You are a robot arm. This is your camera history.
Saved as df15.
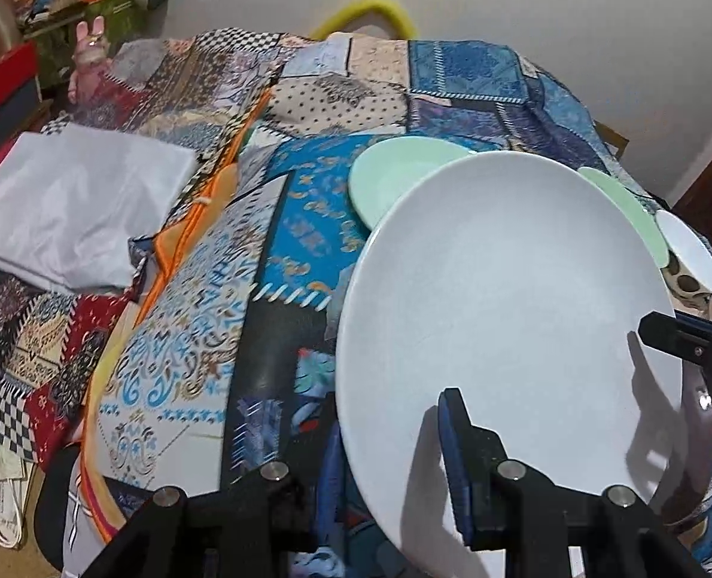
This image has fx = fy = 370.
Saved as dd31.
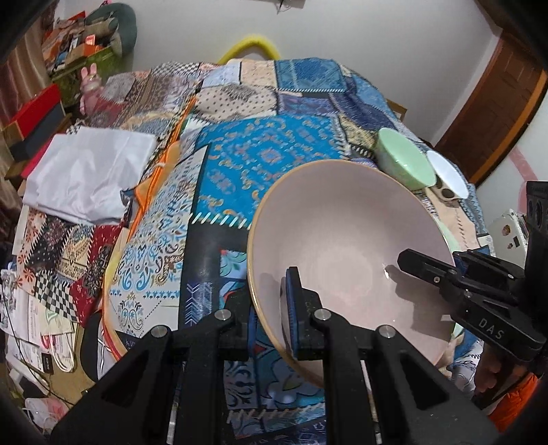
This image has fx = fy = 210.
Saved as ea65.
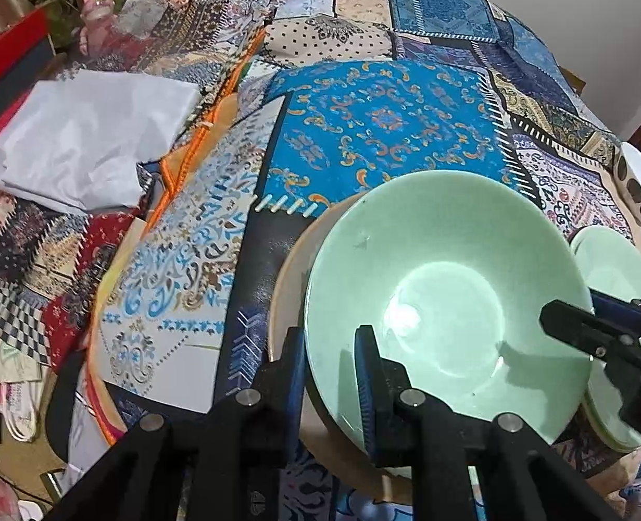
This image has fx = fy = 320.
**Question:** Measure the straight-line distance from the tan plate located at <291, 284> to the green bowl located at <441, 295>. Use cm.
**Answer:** Around 8.2 centimetres.

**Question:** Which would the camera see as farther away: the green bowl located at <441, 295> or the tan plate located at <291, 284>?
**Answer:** The green bowl.

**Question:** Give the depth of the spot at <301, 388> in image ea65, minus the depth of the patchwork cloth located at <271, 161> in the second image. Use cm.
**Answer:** -20.0 centimetres.

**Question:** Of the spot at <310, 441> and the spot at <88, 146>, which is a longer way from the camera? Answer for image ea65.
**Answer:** The spot at <88, 146>.

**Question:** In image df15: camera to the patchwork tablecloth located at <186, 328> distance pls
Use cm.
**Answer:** Around 22.5 centimetres.

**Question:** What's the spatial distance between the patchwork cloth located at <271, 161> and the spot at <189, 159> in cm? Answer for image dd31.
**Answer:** Around 12.4 centimetres.

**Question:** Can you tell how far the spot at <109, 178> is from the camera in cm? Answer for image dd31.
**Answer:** Around 38.2 centimetres.

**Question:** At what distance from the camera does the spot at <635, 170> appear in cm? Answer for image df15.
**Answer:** Around 165.5 centimetres.

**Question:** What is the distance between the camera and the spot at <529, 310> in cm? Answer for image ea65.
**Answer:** Around 14.8 centimetres.

